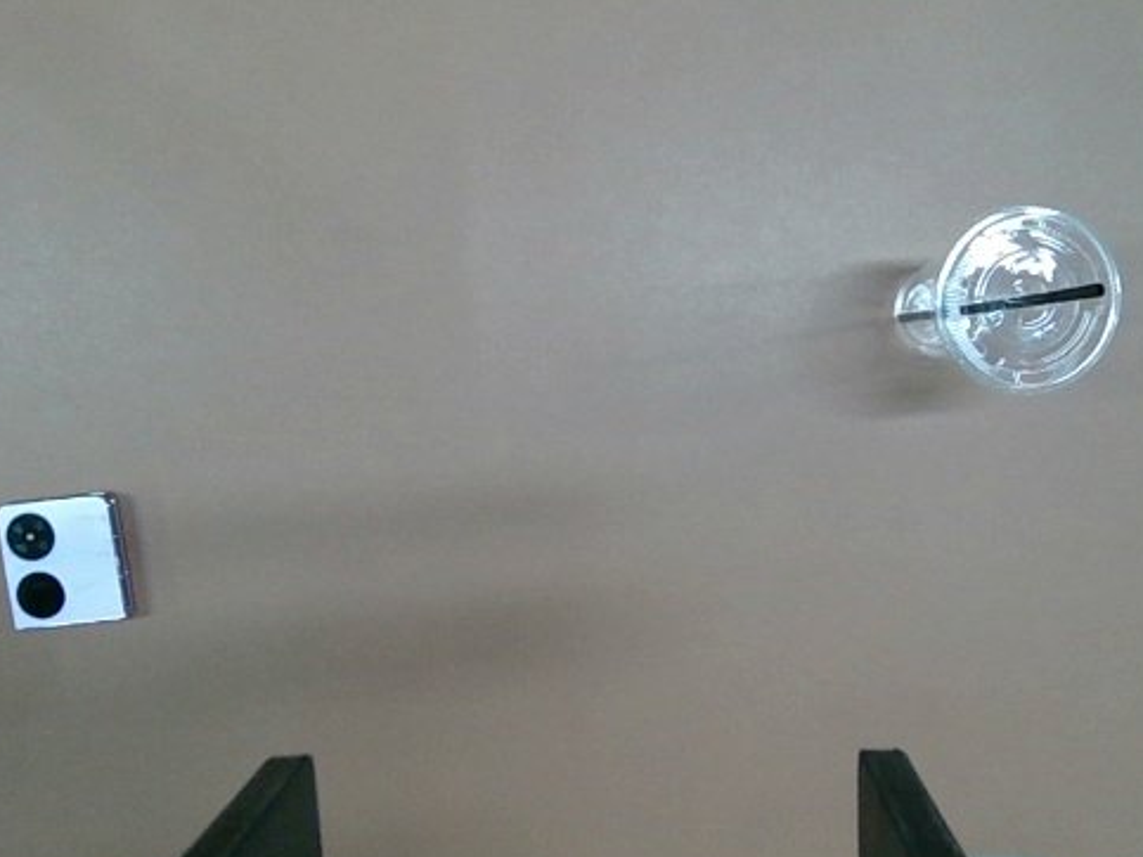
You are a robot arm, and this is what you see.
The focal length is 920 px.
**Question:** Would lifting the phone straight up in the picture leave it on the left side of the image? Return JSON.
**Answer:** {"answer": "yes"}

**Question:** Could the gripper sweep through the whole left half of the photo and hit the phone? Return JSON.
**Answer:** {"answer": "yes"}

